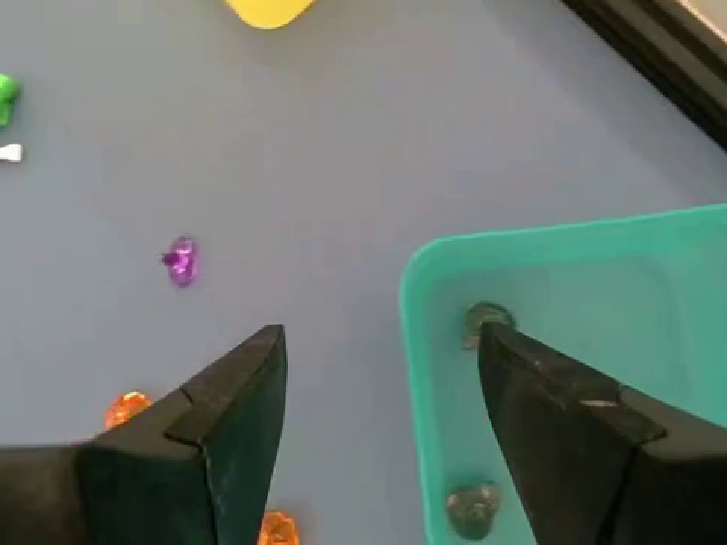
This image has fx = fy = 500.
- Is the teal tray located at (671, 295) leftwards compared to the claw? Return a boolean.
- False
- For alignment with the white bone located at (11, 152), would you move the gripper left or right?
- The white bone located at (11, 152) is positioned to the gripper's left.
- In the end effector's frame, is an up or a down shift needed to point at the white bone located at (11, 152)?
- To aim directly at the white bone located at (11, 152), the end effector must shift, in its own frame, up.
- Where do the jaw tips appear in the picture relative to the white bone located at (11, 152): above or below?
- In the picture, the jaw tips are below the white bone located at (11, 152).
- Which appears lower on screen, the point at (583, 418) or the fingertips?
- In the camera image, the point at (583, 418) appears lower than the fingertips.
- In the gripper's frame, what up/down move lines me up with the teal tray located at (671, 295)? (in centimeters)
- The up/down offset of the teal tray located at (671, 295) from the tool axis, in gripper coordinates, is 2.8cm down.
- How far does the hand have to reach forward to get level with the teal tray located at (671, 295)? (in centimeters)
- Counting only the direction the gripper points, the teal tray located at (671, 295) is ahead of the jaw tips by 9.6cm.
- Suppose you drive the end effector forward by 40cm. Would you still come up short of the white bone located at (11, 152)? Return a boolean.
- False
